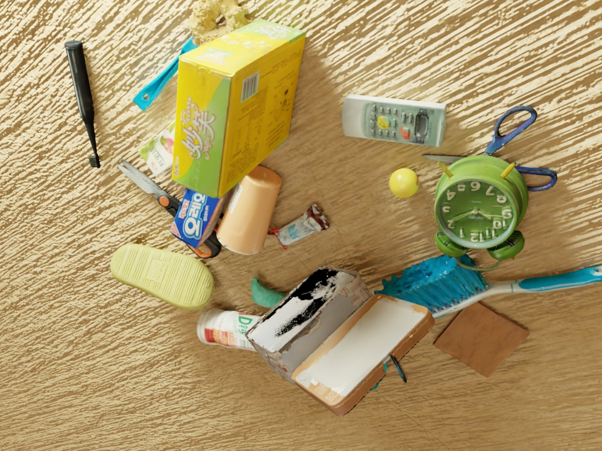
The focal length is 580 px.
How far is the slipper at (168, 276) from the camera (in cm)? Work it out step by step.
Edge pixels: (113, 253), (213, 293)
Actual size across the line of sight ≈ 19.2 cm
Size in pixels = √((213 - 113)² + (293 - 253)²) = 108 px
Depth = focal length · actual size / size in pixels = 580 · 19.2 / 108 = 103.1 cm
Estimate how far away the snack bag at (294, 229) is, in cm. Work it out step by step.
Edge pixels: (278, 241), (325, 214)
Actual size across the line of sight ≈ 8.4 cm
Size in pixels = √((325 - 278)² + (241 - 214)²) = 54 px
Depth = focal length · actual size / size in pixels = 580 · 8.4 / 54 = 90.2 cm
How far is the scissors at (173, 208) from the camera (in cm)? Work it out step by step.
Edge pixels: (120, 159), (216, 256)
Actual size across the line of sight ≈ 22.7 cm
Size in pixels = √((216 - 120)² + (256 - 159)²) = 136 px
Depth = focal length · actual size / size in pixels = 580 · 22.7 / 136 = 96.8 cm
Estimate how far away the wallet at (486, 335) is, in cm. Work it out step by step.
Edge pixels: (452, 320), (510, 355)
Actual size across the line of sight ≈ 10.4 cm
Size in pixels = √((510 - 452)² + (355 - 320)²) = 68 px
Depth = focal length · actual size / size in pixels = 580 · 10.4 / 68 = 88.7 cm
